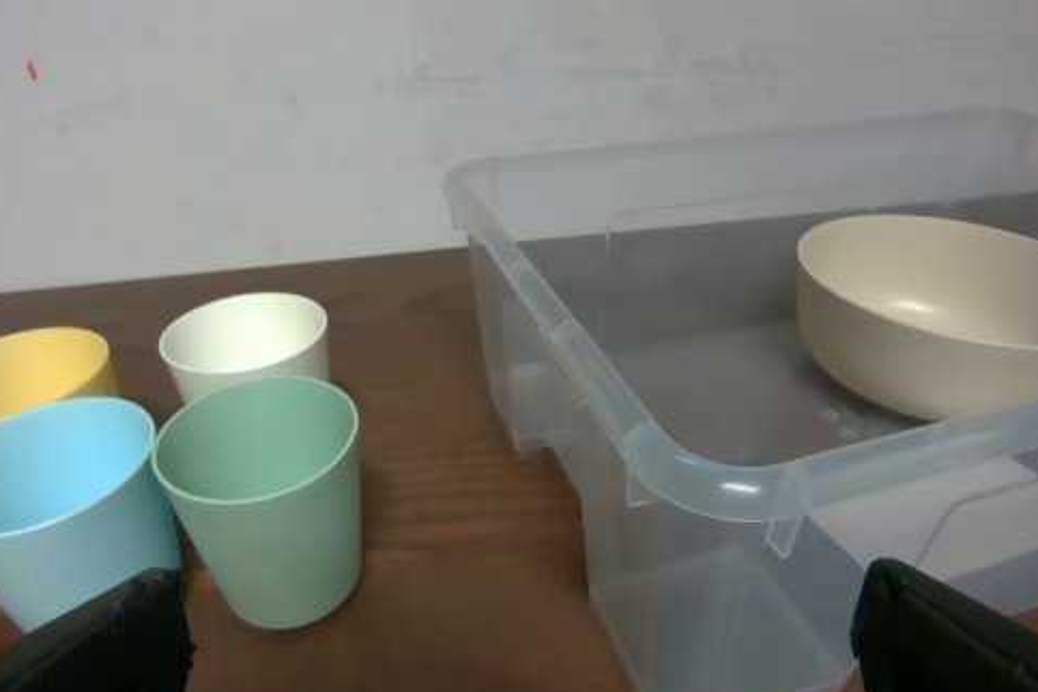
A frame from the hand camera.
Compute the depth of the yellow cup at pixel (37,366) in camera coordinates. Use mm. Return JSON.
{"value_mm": 336}
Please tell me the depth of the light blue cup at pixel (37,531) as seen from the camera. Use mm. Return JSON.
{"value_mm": 230}
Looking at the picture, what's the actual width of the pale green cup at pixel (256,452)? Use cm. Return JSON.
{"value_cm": 6.6}
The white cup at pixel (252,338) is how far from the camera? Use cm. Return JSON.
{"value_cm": 36.5}
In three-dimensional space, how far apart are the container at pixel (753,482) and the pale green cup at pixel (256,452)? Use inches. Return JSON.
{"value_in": 8.8}
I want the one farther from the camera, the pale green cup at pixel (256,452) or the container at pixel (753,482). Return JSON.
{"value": "pale green cup"}
